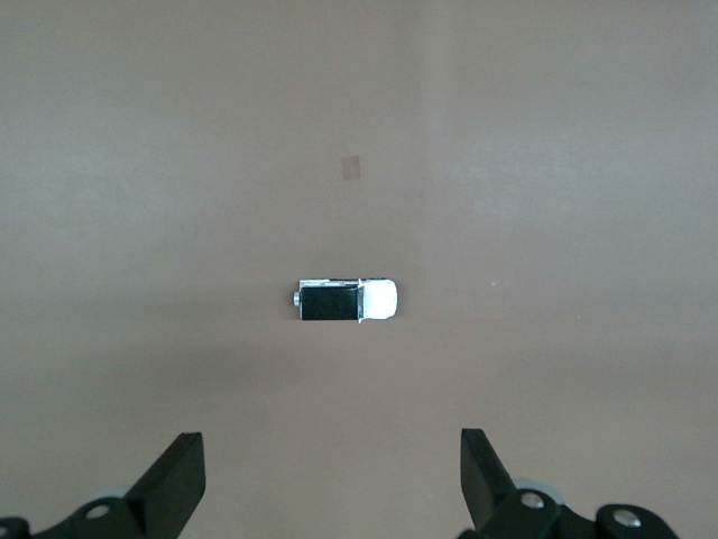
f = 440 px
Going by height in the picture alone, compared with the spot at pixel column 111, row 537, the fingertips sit higher.
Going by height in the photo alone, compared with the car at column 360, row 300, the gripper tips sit lower.
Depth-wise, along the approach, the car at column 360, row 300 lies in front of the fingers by 386 mm.
